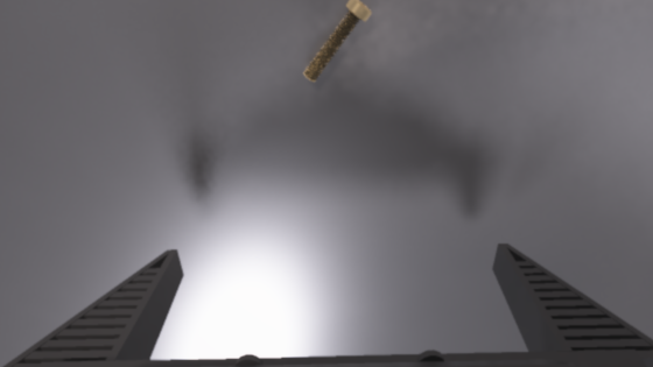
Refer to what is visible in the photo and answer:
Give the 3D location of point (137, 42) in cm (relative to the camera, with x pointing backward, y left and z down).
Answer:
(-11.3, 4.9, -3.7)

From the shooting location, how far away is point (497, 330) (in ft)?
0.53

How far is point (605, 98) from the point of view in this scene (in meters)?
0.12

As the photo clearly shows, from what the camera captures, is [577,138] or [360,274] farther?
[360,274]

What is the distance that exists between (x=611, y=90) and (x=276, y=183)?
0.10m

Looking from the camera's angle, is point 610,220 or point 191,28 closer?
point 191,28

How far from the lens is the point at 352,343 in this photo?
16.6 centimetres

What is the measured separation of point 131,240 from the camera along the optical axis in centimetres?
14.4

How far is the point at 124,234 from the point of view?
143 millimetres

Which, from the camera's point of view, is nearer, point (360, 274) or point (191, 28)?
point (191, 28)

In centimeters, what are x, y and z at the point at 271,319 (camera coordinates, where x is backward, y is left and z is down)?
(-16.0, 2.1, 5.2)

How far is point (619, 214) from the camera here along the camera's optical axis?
0.14 m

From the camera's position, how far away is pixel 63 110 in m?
0.12

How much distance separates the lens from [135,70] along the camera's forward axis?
0.382 feet

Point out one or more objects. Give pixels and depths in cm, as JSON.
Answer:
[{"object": "bolt", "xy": [337, 37], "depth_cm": 10.6}]

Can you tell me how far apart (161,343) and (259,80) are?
0.375 feet

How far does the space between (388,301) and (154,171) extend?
92mm

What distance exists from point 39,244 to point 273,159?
3.43 inches
